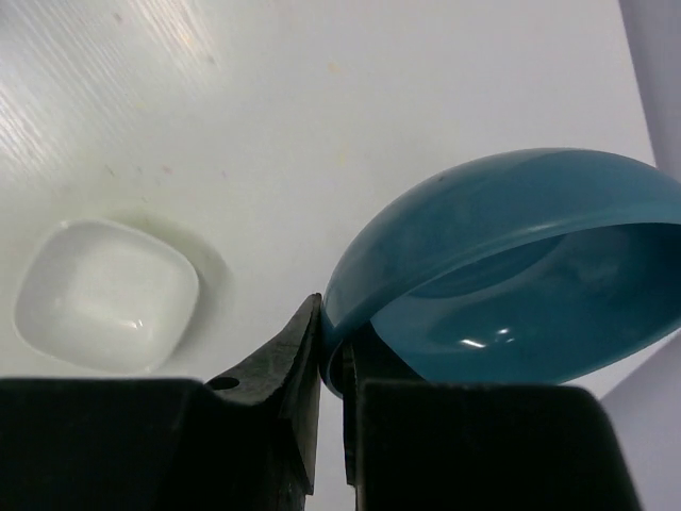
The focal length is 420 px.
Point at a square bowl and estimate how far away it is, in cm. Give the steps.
Pixel: (108, 297)
Opposite edges: (83, 366), (131, 229)
Size in the image = sqrt((131 - 83)^2 + (366 - 229)^2) = 145 px
True size ≈ 10.0 cm
Depth = focal length * true size / size in the image = 420 * 10.0 / 145 = 29.0 cm
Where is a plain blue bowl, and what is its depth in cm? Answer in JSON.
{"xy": [526, 266], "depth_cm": 16.5}
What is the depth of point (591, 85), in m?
0.421
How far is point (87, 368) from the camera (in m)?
0.283
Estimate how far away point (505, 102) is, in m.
0.394
